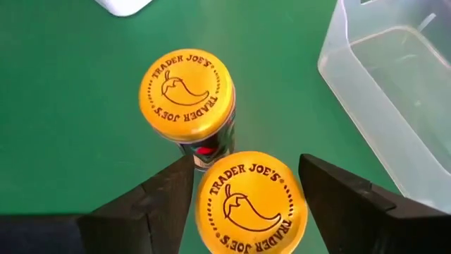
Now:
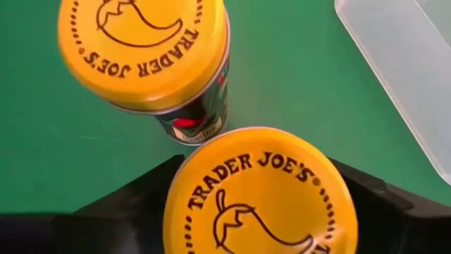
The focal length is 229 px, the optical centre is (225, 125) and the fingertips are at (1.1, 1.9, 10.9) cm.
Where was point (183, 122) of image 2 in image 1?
[204, 150]
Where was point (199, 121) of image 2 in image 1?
[214, 150]
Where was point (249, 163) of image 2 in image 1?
[244, 169]
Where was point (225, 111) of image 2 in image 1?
[233, 145]
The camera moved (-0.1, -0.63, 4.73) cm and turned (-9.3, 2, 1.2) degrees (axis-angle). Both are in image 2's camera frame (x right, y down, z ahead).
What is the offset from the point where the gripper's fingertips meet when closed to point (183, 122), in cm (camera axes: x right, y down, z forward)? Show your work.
In image 1: (204, 150)
Lens distortion: small
Without the rotation = (204, 150) rotated by (9.3, -2, -1.2) degrees = (196, 113)
Shift in x = 196 - 183 = 13 px
Pixels from centre = 196 - 225 = -29 px
Depth = (focal length × move right - pixels from centre × move ahead) / shift = (229 × (-0.1) - (-29) × 4.73) / 13 = (-22.9 - (-137.17)) / 13 = 114.27 / 13 = 8.8 cm
Right of the camera = (x - centre x) × depth / focal length = (183 - 225) × 8.8 / 229 = -1.6 cm
Down from the camera = (y - centre y) × depth / focal length = (122 - 125) × 8.8 / 229 = -0.1 cm
Offset = (right, down, depth) - fingertips = (-1.6, -0.1, 8.8) - (1.1, 1.9, 10.9) = (-2.7, -2.0, -2.1) cm
Would the fingertips close on that exact spot? no
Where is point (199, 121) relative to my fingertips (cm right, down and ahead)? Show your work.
In image 1: (214, 150)
Lens distortion: small
Without the rotation = (214, 150) rotated by (9.3, -2, -1.2) degrees = (206, 113)
Shift in y = 113 - 121 = -8 px, too small to triangulate
Depth by eye ≈ 10.0 cm
Right of the camera = (x - centre x) × depth / focal length = (199 - 225) × 10.0 / 229 = -1.1 cm
Down from the camera = (y - centre y) × depth / focal length = (121 - 125) × 10.0 / 229 = -0.2 cm
Offset = (right, down, depth) - fingertips = (-1.1, -0.2, 10.0) - (1.1, 1.9, 10.9) = (-2.2, -2.1, -0.9) cm
Would the fingertips close on that exact spot? no
